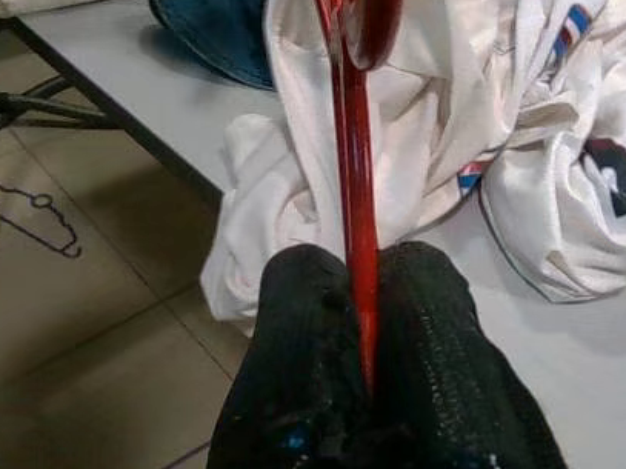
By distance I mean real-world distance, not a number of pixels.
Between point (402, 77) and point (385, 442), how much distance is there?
0.852 ft

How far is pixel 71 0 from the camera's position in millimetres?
439

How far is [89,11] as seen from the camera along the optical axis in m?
0.440

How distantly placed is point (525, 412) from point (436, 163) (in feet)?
0.792

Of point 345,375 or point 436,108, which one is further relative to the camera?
point 436,108

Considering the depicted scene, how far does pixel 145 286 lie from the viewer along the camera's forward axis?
3.737 feet

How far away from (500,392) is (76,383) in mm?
1012

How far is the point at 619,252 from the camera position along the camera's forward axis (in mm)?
268

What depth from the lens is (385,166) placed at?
292 mm

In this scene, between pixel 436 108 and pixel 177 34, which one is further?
pixel 177 34

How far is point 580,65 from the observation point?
330 mm

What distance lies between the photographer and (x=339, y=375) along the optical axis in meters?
0.063

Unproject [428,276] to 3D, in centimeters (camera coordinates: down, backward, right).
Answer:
(0.5, -8.1, 1.5)

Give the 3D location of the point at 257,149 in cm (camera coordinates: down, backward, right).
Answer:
(-4.3, -31.4, -2.8)

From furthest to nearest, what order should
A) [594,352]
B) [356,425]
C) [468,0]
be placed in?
1. [468,0]
2. [594,352]
3. [356,425]

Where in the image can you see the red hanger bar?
(356, 165)

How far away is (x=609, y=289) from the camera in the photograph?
10.95 inches

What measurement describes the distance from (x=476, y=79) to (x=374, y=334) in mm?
242
